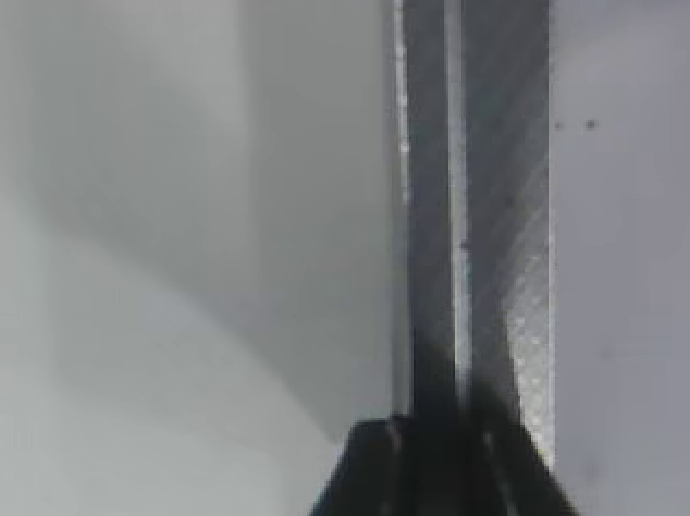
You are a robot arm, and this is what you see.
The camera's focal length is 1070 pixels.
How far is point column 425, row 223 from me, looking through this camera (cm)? The depth is 11.9 cm.
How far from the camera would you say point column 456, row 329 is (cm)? I'd say 12.2 cm.
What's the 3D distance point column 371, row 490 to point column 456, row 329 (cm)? Around 2.8 cm.
